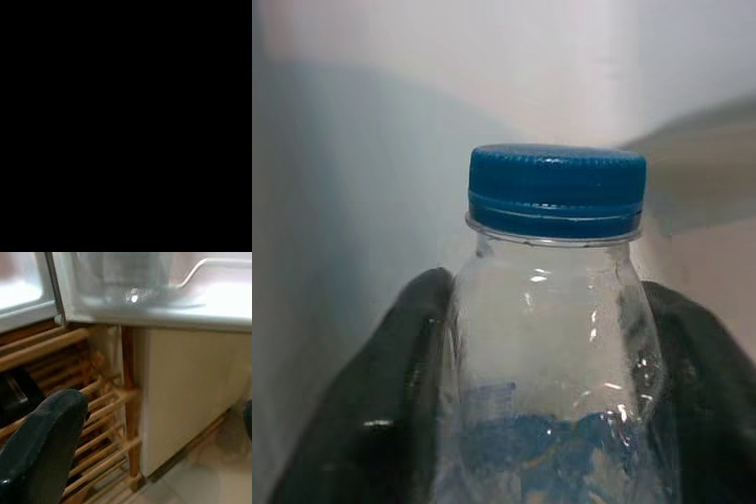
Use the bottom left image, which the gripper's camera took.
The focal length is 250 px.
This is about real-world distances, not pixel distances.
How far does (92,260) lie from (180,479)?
0.771 meters

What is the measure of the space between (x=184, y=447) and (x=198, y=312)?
68.2cm

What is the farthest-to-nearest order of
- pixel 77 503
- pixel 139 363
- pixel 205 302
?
pixel 77 503 → pixel 139 363 → pixel 205 302

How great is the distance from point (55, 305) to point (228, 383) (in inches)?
24.12

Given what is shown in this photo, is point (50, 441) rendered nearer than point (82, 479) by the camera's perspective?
Yes

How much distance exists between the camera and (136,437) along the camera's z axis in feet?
2.228

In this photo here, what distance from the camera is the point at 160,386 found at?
0.564 meters

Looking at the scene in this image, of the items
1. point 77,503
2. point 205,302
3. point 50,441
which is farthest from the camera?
point 77,503

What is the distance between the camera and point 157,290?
10.77 inches

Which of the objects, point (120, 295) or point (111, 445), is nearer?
point (120, 295)

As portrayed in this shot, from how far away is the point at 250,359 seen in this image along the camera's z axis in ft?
2.632

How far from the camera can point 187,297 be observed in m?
0.269

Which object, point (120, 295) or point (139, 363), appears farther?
point (139, 363)

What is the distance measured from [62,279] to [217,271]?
187 mm

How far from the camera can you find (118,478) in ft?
2.547

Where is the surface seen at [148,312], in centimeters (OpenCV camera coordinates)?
(2.4, -7.0, 26.5)

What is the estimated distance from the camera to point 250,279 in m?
0.265

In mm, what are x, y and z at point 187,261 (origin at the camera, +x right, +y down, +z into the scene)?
(68, -129, 272)

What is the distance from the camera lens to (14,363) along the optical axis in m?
0.360

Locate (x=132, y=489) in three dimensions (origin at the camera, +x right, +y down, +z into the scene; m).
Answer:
(0.022, 0.365, 0.815)

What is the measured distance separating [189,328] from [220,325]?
0.032 meters

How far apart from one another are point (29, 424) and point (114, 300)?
225 millimetres

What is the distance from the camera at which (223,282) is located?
0.271 meters
